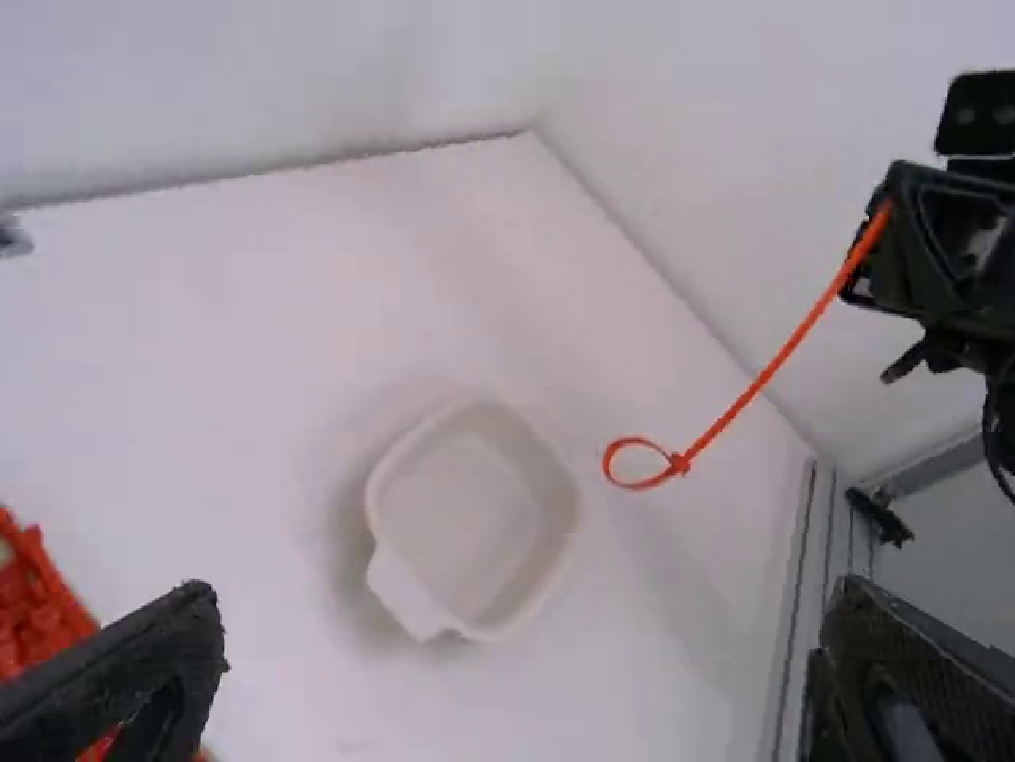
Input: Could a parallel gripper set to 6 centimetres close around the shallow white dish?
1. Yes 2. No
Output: 2
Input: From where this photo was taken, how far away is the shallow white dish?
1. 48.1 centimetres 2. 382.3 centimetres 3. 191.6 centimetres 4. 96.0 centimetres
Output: 1
